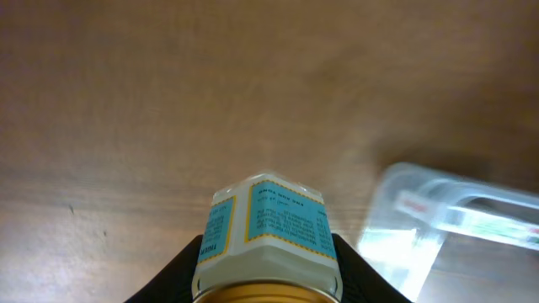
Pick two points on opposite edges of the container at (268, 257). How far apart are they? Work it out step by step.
Real span ≈ 3.7 cm
Edge pixels: (204, 236), (330, 236)
Span in the image = 330 − 204 = 126 px
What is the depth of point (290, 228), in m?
0.07
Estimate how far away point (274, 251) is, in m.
0.07
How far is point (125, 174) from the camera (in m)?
0.26
